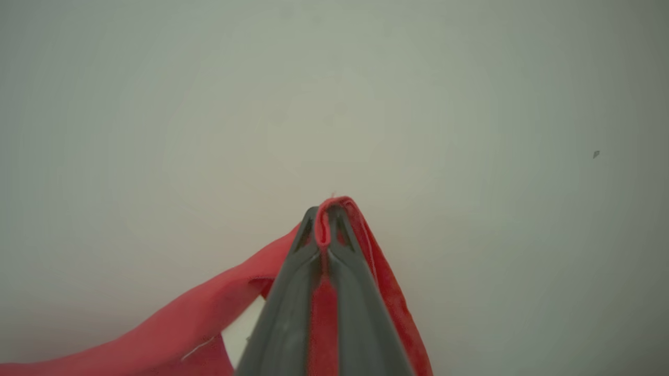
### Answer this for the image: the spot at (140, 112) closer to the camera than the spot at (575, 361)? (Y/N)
Y

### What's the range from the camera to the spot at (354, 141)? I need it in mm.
186 mm

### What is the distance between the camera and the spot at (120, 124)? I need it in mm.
184 mm

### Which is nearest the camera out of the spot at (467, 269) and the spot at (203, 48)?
the spot at (203, 48)

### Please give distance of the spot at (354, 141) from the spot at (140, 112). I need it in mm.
157 mm

